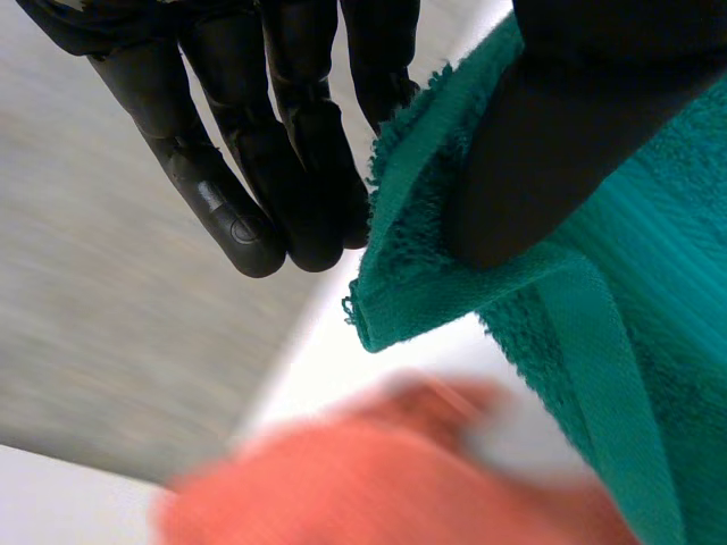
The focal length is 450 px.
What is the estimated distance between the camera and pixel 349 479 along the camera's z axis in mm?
269

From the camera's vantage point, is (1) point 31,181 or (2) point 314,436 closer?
(2) point 314,436

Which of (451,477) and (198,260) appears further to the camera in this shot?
(198,260)

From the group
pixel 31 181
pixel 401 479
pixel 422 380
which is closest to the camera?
pixel 401 479

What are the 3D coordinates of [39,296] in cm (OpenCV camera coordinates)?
(-36.9, 2.3, 50.2)

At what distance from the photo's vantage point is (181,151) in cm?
12.3

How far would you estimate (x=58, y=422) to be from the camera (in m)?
0.537

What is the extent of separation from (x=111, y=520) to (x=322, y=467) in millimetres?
389

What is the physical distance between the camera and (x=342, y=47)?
0.598m

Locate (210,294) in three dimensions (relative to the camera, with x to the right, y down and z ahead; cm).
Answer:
(-20.3, 2.4, 58.9)

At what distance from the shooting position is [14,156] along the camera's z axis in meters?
0.465

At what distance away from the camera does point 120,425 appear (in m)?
0.570

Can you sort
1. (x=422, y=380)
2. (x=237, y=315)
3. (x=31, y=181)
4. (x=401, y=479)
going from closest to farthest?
(x=401, y=479), (x=422, y=380), (x=31, y=181), (x=237, y=315)

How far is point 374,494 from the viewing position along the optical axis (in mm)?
263

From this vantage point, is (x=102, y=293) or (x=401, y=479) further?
(x=102, y=293)

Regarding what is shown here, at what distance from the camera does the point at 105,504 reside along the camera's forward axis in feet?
1.716

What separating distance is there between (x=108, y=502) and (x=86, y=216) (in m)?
0.341

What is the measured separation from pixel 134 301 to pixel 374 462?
40.7cm

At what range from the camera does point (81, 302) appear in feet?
1.713

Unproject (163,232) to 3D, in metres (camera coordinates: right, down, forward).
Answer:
(-0.248, -0.054, 0.546)

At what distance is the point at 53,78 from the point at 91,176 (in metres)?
0.103

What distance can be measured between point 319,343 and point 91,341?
277mm

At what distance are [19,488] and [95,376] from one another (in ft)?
0.435
